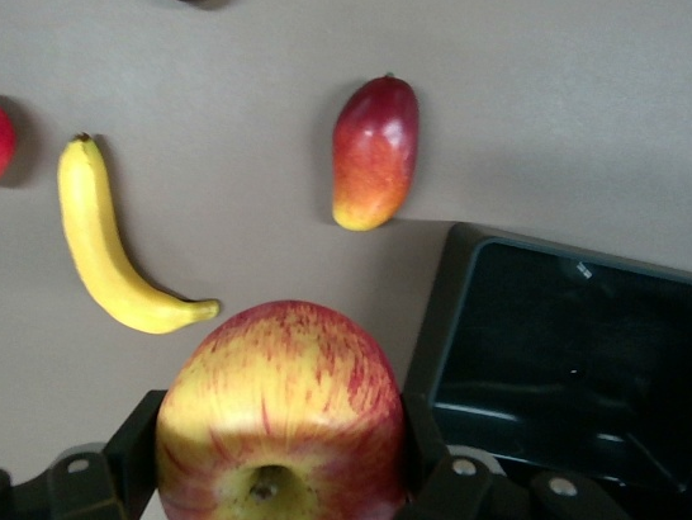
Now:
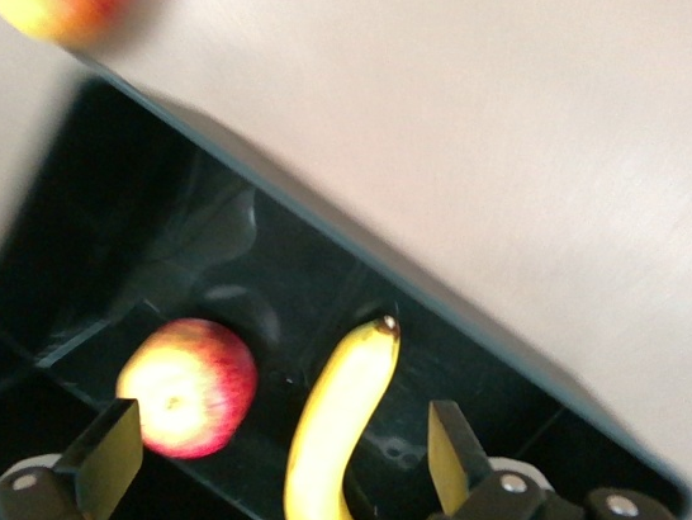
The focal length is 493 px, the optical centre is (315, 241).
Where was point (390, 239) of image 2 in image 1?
[622, 255]
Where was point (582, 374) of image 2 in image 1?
out of view
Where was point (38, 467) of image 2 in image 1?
on the gripper
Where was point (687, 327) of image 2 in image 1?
out of view
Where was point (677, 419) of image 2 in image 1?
out of view
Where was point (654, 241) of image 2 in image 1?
out of view
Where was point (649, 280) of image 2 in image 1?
out of view
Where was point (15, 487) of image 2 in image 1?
on the gripper
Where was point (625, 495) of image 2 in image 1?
on the gripper
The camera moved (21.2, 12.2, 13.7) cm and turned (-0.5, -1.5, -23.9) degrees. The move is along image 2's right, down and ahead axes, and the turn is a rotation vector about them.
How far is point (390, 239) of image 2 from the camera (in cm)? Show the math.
Match in image 1: (622, 255)
Lens distortion: small
Corrected for the turn = (622, 255) rotated by (0.5, 1.5, 23.9) degrees = (608, 379)
Shift in x = 608 - 390 = 218 px
Pixels from centre = 608 - 315 = 293 px
Depth = (focal length * move right - pixels from centre * move ahead) / shift = (493 * 21.2 - 293 * 13.7) / 218 = (10451.6 - 4014.1) / 218 = 6437.5 / 218 = 29.5 cm
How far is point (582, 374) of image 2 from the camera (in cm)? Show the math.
Match in image 1: out of view, so can't triangulate
Depth: about 28.9 cm
